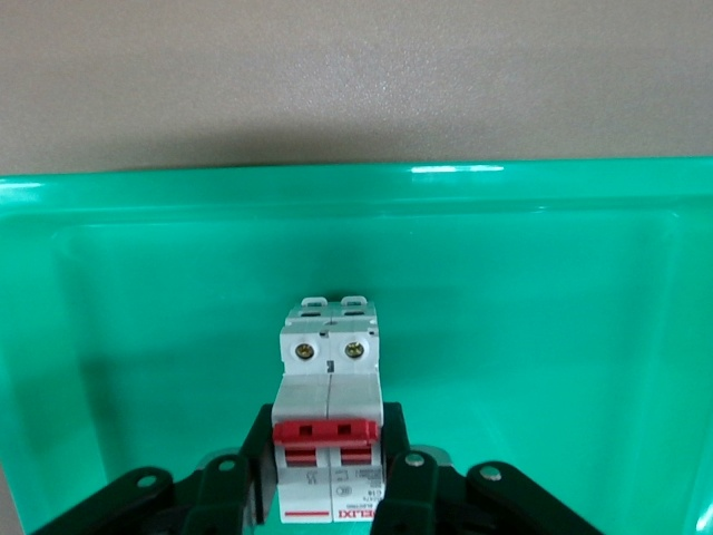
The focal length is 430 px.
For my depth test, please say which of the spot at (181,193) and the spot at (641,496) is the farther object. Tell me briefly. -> the spot at (641,496)
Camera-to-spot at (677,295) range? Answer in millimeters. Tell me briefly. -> Around 198 millimetres.
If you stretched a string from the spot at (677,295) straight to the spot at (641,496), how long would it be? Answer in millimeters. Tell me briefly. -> It comes to 115 millimetres.
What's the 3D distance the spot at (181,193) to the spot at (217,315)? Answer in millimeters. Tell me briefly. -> That's roughly 62 millimetres.
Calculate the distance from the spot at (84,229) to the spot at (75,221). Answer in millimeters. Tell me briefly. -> Roughly 7 millimetres in a straight line.
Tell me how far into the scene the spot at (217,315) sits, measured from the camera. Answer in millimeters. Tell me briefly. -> I'd say 201 millimetres.
